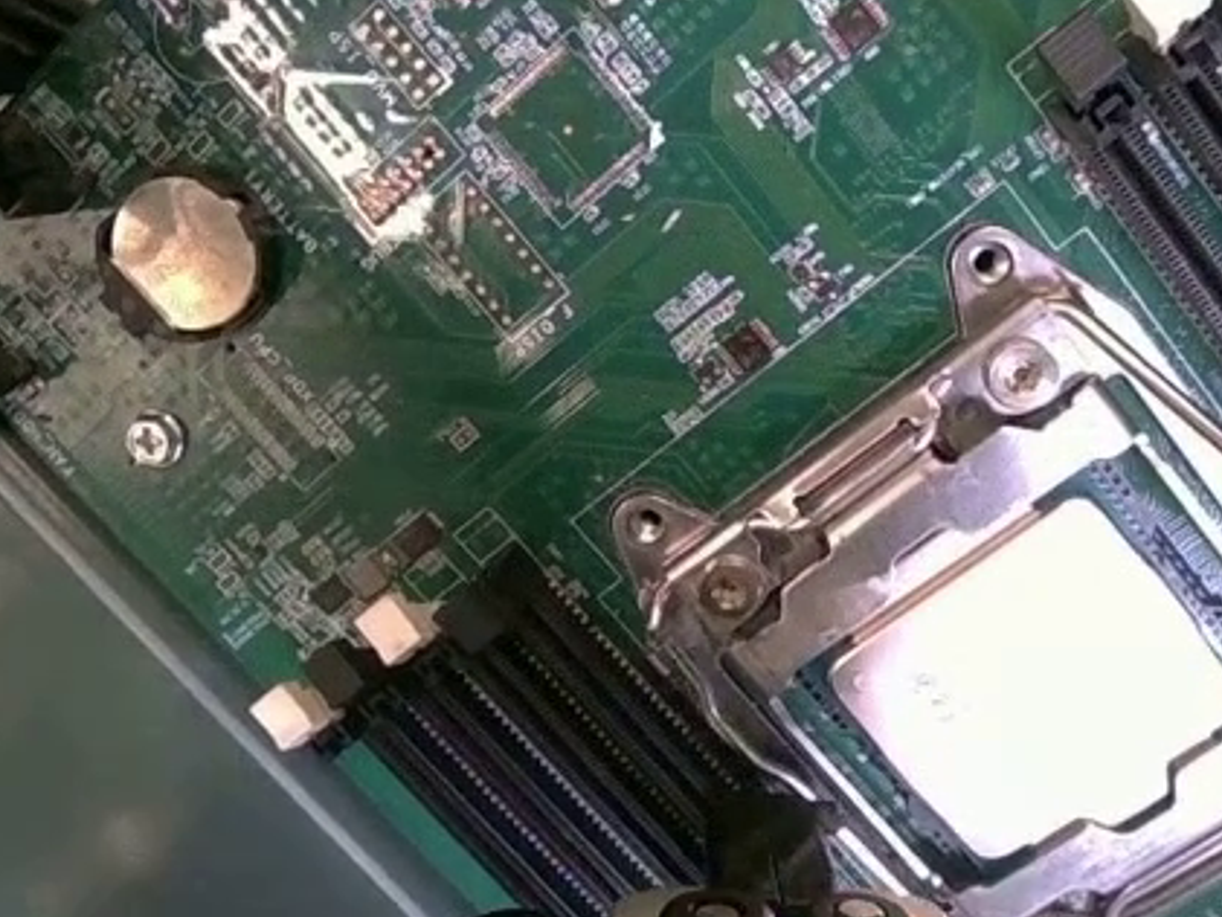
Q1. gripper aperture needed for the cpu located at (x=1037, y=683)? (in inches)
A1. 1.7

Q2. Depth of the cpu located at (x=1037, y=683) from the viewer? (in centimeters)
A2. 15.0

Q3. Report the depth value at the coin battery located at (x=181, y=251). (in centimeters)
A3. 14.8

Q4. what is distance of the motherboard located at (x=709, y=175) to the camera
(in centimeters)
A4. 14.3

